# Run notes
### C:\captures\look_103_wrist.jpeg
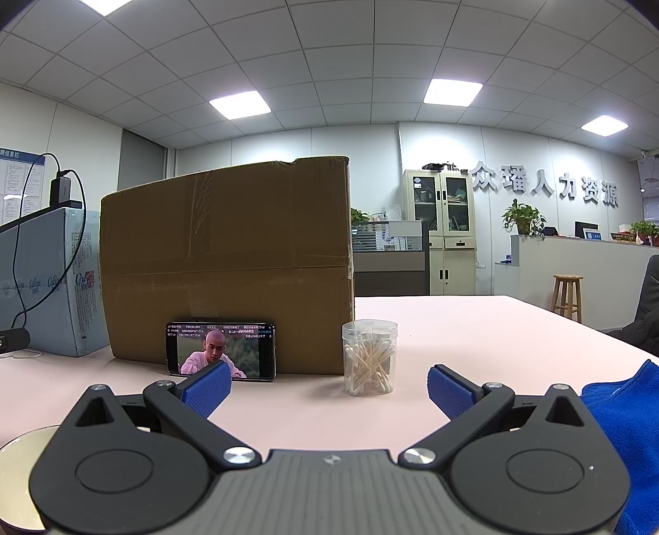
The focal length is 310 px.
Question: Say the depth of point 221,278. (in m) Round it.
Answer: 0.4 metres

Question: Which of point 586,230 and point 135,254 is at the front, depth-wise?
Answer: point 135,254

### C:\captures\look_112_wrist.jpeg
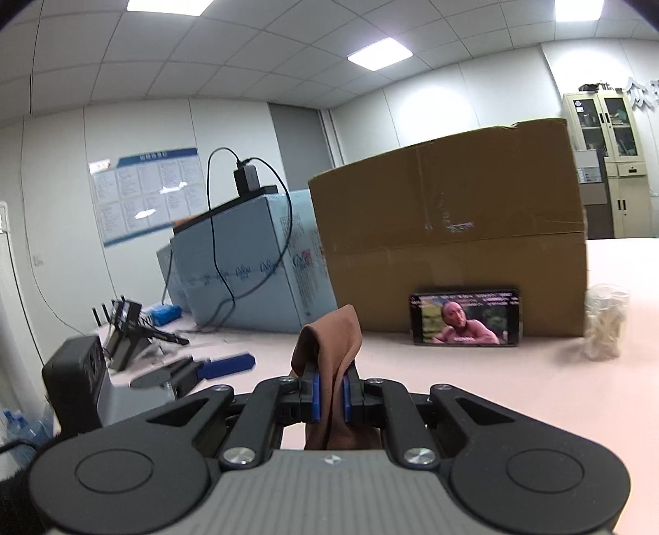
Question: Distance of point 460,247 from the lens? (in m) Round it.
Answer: 0.4 metres

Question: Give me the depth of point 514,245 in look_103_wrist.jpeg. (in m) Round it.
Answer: 2.5 metres

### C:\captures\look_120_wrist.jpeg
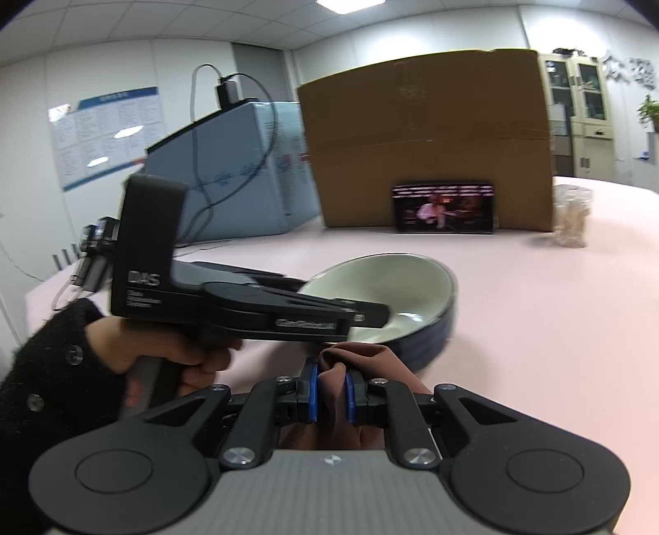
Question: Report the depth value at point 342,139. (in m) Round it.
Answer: 0.5 metres

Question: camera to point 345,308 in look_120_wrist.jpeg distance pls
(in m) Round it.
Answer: 0.2 metres

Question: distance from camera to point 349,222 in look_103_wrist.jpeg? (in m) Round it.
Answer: 0.4 metres

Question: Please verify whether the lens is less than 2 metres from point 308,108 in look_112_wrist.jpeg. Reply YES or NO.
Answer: NO

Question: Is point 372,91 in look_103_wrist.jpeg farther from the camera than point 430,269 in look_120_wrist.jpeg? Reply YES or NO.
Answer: YES

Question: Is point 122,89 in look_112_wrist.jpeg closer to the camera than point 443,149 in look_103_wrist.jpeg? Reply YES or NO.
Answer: YES

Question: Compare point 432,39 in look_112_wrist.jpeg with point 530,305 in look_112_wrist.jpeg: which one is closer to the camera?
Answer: point 530,305 in look_112_wrist.jpeg

